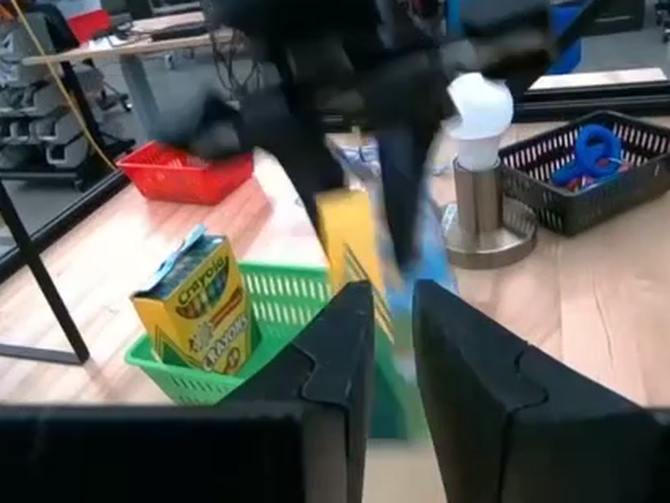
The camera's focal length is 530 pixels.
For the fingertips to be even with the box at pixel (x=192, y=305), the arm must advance 0.20 meters.
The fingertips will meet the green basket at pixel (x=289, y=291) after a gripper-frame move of 0.05 meters left, 0.14 meters down and 0.26 meters forward.
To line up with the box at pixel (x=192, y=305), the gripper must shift left.
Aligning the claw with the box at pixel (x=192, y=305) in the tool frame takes 0.11 meters left and 0.12 meters down.
